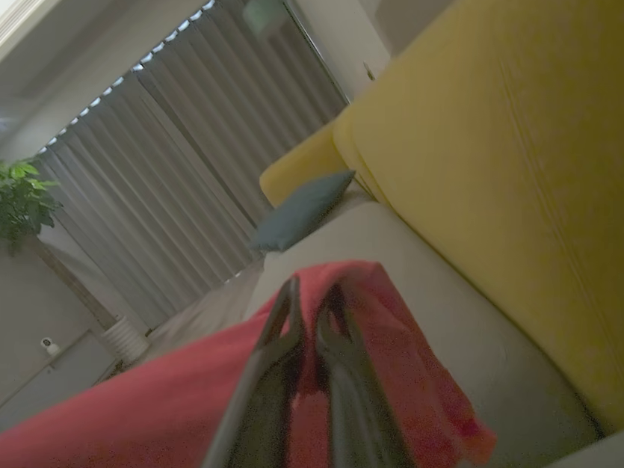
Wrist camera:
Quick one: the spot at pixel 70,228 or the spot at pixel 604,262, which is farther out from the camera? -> the spot at pixel 70,228
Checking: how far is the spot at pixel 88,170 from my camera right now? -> 11.8 ft
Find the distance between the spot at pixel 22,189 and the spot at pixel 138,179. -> 3.2 ft
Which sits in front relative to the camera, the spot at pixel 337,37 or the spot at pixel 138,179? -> the spot at pixel 337,37
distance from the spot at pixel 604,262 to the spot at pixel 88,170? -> 13.6 ft
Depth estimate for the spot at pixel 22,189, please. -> 9.5 ft
